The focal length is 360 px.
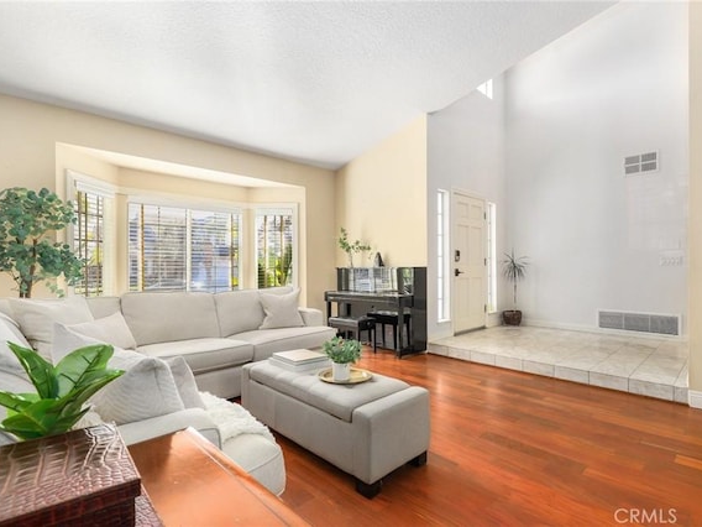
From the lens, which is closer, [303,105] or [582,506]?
[582,506]

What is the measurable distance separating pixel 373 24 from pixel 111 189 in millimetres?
3613

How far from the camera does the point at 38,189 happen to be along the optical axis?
344 centimetres

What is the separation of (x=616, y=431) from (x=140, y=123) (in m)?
5.14

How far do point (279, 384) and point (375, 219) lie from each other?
3414mm

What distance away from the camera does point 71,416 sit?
0.70 m

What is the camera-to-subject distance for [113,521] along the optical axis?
0.53 meters

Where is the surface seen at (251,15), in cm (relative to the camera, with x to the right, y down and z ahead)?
(-76, -191, 278)

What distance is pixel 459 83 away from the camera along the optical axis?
13.0 feet

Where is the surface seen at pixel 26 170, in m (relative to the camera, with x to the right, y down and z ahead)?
(-2.98, -0.86, 3.39)

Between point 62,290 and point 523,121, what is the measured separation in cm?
663

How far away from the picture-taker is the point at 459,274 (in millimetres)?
5030

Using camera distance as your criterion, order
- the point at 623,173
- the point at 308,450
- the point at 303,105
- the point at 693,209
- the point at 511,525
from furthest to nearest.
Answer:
the point at 623,173 → the point at 303,105 → the point at 693,209 → the point at 308,450 → the point at 511,525

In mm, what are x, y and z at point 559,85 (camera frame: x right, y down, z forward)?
(3246, -2756, 5436)

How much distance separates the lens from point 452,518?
157 centimetres

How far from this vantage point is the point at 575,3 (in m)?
3.02

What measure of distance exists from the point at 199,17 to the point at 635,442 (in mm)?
4220

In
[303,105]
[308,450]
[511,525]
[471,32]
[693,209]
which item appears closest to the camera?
[511,525]

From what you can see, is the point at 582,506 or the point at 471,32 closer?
the point at 582,506

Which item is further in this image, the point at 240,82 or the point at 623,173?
the point at 623,173

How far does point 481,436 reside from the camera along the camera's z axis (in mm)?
2307

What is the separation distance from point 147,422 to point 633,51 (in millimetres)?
6704

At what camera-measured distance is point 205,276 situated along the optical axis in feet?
17.4
